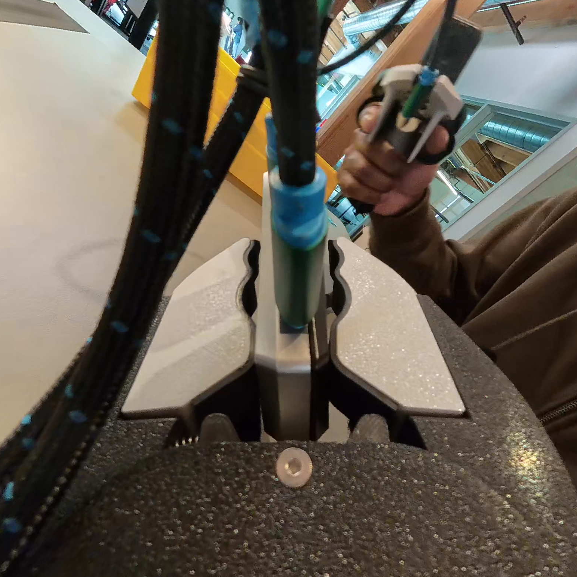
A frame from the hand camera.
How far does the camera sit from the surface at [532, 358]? 30.2 cm
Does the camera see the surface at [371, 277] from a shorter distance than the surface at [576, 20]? Yep
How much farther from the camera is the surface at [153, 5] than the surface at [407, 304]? 101.3 cm
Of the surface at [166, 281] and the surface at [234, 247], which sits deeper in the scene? The surface at [234, 247]
